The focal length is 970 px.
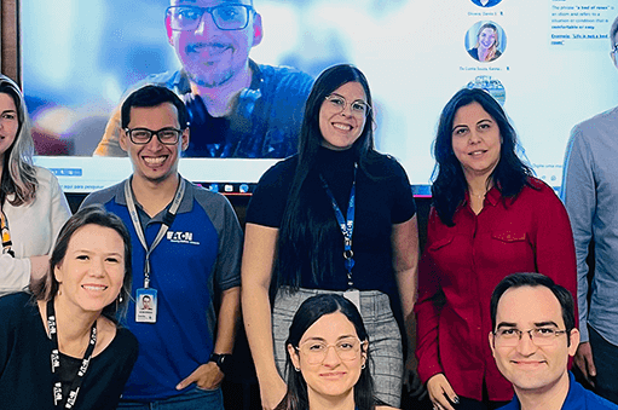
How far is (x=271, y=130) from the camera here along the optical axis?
3606 mm

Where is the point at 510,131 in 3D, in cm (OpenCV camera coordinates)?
(63, -23, 304)

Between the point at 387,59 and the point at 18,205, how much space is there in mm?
1424

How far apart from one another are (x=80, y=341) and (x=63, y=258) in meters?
0.22

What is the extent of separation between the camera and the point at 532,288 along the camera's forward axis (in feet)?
7.64

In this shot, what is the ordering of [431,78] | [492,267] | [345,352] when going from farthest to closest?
[431,78], [492,267], [345,352]

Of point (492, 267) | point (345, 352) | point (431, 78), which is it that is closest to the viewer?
point (345, 352)

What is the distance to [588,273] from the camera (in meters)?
3.39

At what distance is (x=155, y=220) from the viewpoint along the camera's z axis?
3093 mm

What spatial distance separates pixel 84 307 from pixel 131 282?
20 centimetres

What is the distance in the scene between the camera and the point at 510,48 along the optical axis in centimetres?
357

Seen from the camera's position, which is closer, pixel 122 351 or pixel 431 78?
pixel 122 351

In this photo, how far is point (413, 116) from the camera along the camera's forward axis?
3607mm

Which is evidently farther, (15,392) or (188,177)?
(188,177)

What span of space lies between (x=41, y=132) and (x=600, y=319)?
7.03 ft

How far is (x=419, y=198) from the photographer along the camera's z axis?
365cm

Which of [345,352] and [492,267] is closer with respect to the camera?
[345,352]

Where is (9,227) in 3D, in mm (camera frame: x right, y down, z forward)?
(-939, 73, 3031)

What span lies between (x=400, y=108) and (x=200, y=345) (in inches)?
46.4

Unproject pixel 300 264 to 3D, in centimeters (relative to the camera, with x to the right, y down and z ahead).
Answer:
(-3, 18, 298)

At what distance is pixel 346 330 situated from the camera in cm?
233

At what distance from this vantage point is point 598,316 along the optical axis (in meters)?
3.25

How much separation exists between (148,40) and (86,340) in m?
1.50
